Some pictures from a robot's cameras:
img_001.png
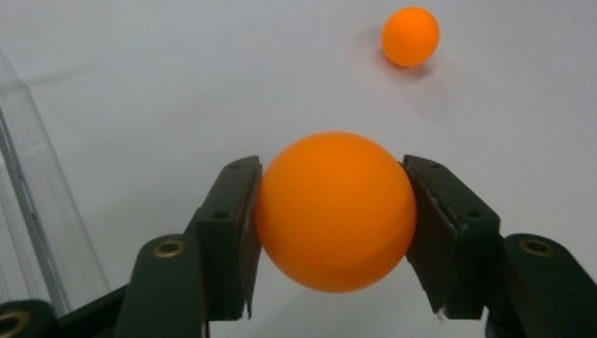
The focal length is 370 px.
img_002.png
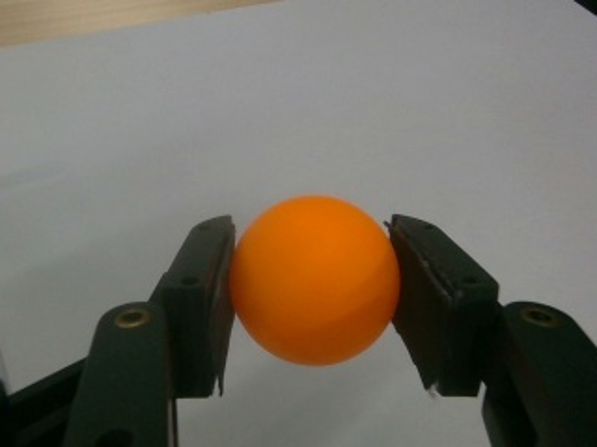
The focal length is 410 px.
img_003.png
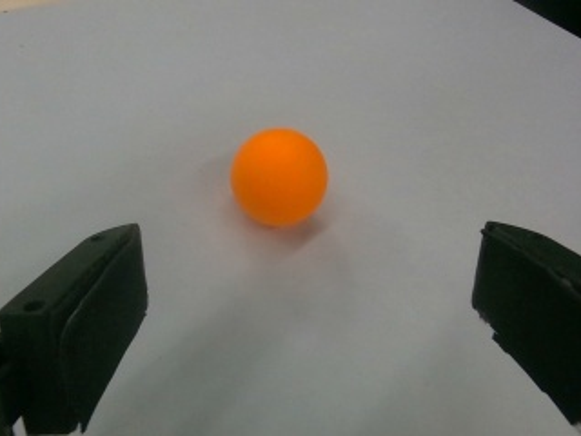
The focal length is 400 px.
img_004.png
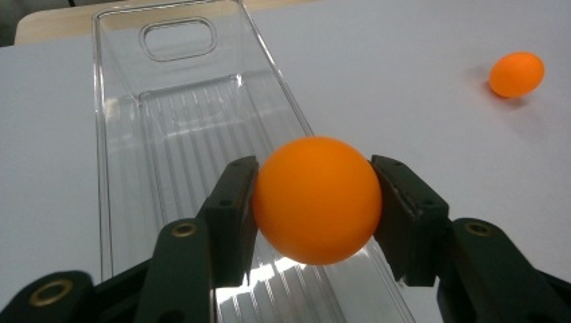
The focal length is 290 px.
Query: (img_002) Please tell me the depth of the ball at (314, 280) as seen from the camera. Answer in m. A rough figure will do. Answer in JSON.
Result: {"estimate_m": 0.07}
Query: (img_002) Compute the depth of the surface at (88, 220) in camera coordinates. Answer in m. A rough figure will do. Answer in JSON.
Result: {"estimate_m": 0.19}
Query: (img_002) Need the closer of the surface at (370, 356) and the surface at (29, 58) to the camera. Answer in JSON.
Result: {"estimate": "surface at (370, 356)"}
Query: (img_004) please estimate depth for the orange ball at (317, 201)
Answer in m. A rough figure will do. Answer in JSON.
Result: {"estimate_m": 0.07}
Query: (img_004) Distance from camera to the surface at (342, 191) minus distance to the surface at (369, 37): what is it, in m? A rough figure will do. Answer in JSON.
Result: {"estimate_m": -0.25}
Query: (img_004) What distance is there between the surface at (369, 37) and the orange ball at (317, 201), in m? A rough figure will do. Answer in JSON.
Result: {"estimate_m": 0.30}
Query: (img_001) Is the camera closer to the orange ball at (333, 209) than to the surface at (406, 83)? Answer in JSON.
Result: {"estimate": true}
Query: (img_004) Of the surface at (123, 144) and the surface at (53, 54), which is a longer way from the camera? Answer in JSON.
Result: {"estimate": "surface at (53, 54)"}
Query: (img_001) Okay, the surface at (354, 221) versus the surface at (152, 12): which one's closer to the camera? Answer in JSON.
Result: {"estimate": "surface at (354, 221)"}
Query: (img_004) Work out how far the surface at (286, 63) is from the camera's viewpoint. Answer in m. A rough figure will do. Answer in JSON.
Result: {"estimate_m": 0.29}
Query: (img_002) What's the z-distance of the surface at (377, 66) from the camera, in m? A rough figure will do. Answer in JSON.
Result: {"estimate_m": 0.32}
